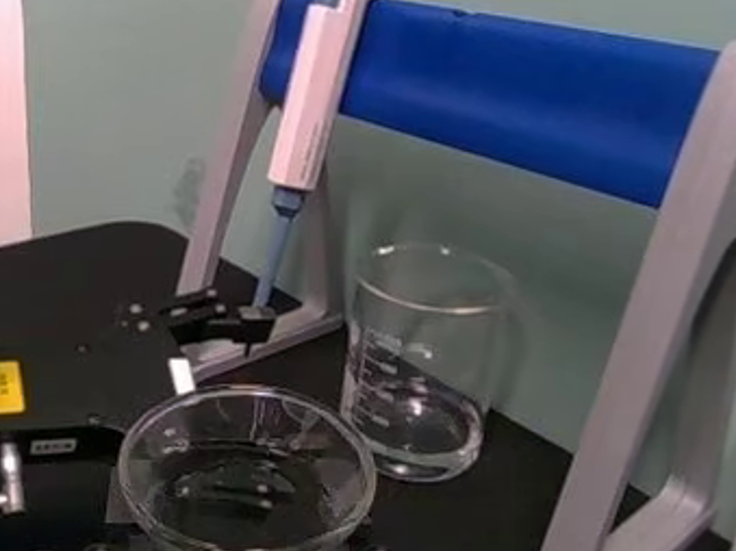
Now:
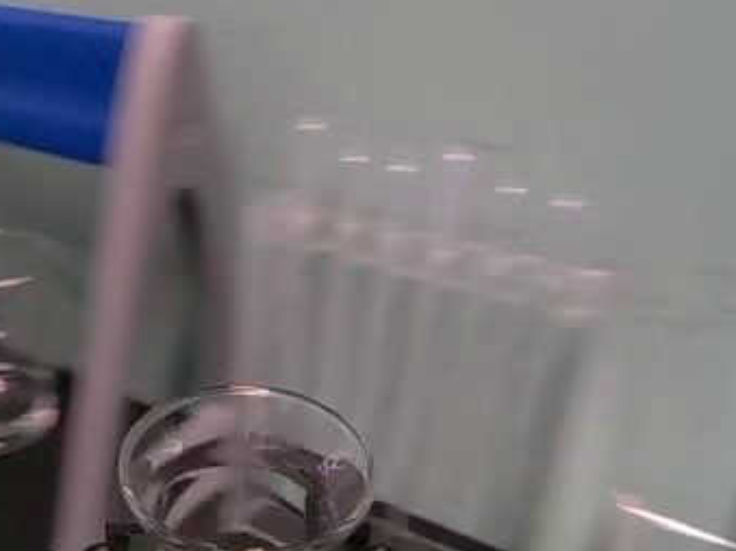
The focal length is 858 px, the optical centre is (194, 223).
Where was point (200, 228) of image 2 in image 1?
[732, 284]
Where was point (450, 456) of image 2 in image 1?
out of view
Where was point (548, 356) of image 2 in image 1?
out of view
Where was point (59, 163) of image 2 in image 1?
[517, 188]
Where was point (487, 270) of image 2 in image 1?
out of view
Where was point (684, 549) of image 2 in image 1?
out of view
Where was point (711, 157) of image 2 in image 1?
out of view
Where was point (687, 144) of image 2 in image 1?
out of view
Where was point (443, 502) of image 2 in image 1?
out of view
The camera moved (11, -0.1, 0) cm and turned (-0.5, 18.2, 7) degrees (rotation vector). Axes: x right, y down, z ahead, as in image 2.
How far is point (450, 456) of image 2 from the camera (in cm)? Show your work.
Same point in image 1: out of view, so can't triangulate
Depth by eye ~ 46.0 cm
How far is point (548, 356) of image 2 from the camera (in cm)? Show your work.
Same point in image 1: out of view, so can't triangulate
Depth by eye ~ 41.5 cm
